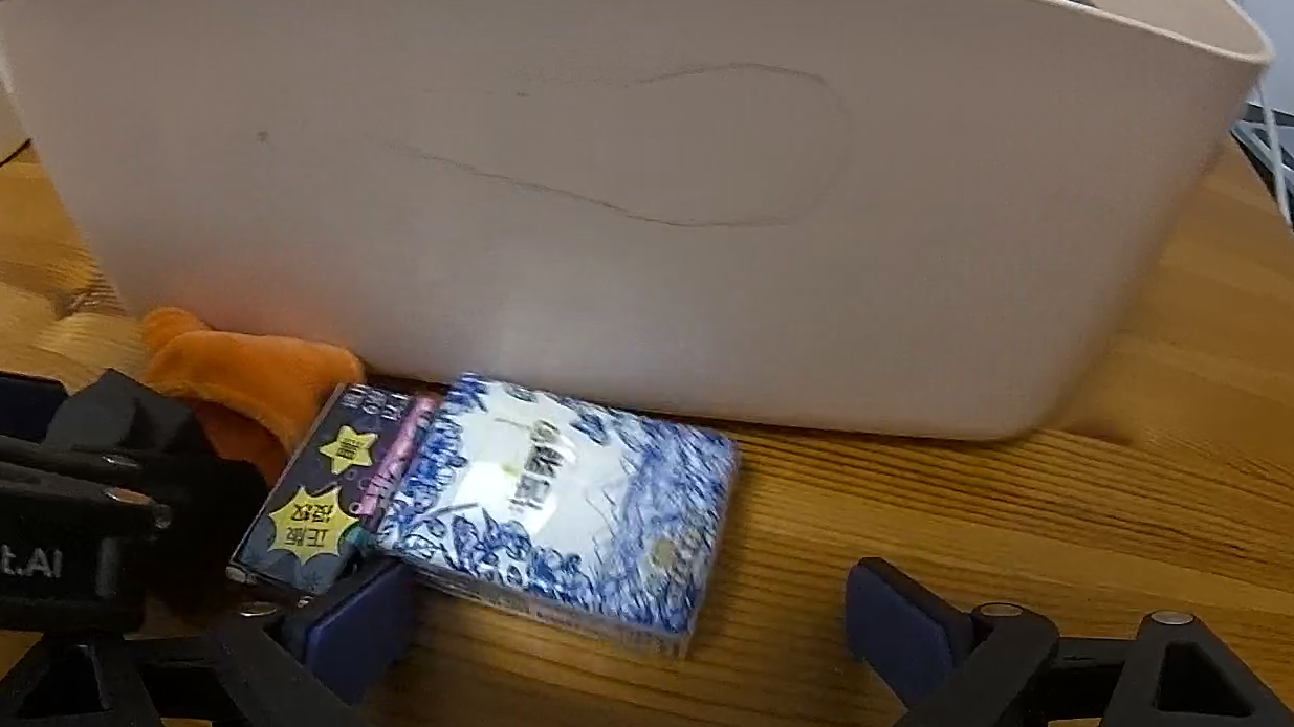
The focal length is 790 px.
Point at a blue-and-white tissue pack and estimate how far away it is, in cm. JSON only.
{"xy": [577, 514], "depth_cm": 14.9}
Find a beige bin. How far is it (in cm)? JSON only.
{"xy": [682, 108], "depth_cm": 11.5}
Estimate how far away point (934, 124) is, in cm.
11.1
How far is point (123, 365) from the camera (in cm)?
20.1
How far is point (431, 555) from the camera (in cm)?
14.2
